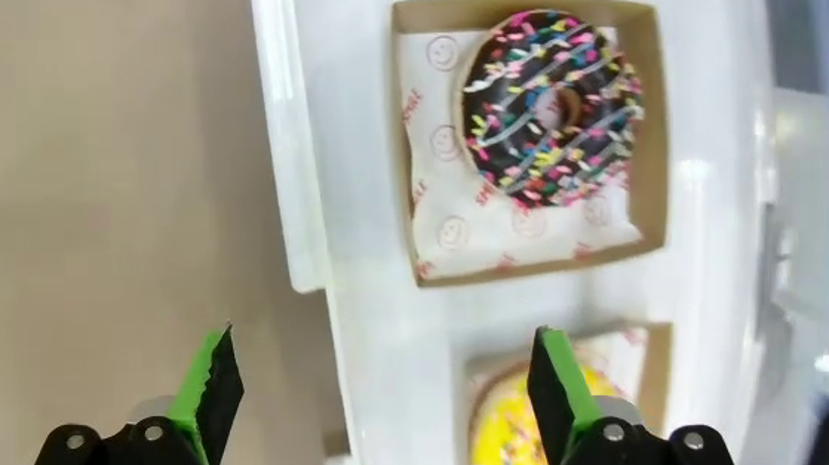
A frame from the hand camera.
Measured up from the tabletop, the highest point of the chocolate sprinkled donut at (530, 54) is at 4.3cm.
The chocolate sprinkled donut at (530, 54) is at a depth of 22.6cm.
